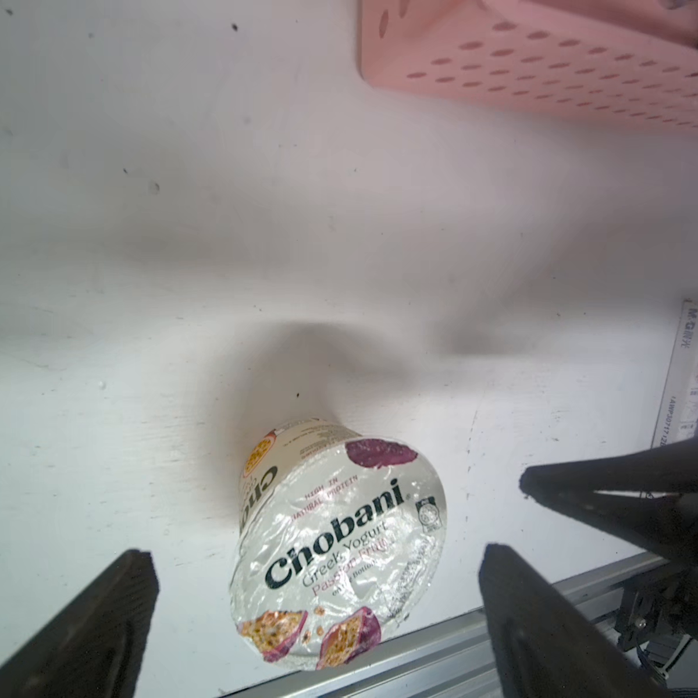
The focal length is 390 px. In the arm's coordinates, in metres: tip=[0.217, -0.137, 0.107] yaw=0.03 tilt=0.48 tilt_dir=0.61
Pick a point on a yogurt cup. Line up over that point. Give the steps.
Yogurt cup: at (345, 507)
Going straight down, the gripper lands at: (272, 476)
Error right in the image ≈ 0.025 m
Error up in the image ≈ -0.014 m
Image right, in the arm's axes = (cos(yaw), sin(yaw)) = (cos(0.03), sin(0.03)) = (1.000, 0.030)
Image up, in the arm's axes = (-sin(yaw), cos(yaw)) = (-0.030, 1.000)
Move = error right * image right + error up * image up = 0.025 * (1.000, 0.030) + (-0.014) * (-0.030, 1.000) = (0.025, -0.013) m
New position = tip + move = (0.217, -0.137) + (0.025, -0.013) = (0.242, -0.150) m
Distance to move = sqrt(0.025^2 + (-0.013)^2) = 0.028 m
Already lined up (within 0.02 m)? 0.028 >= 0.02, so no
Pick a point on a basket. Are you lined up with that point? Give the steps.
Basket: at (508, 54)
Going straight down, the gripper lands at: (272, 476)
Error right in the image ≈ 0.087 m
Error up in the image ≈ 0.131 m
Image right, in the arm's axes = (cos(yaw), sin(yaw)) = (cos(0.03), sin(0.03)) = (1.000, 0.030)
Image up, in the arm's axes = (-sin(yaw), cos(yaw)) = (-0.030, 1.000)
Move = error right * image right + error up * image up = 0.087 * (1.000, 0.030) + 0.131 * (-0.030, 1.000) = (0.083, 0.134) m
New position = tip + move = (0.217, -0.137) + (0.083, 0.134) = (0.300, -0.003) m
Distance to move = sqrt(0.083^2 + 0.134^2) = 0.158 m
Lined up (within 0.02 m)? 0.158 >= 0.02, so no
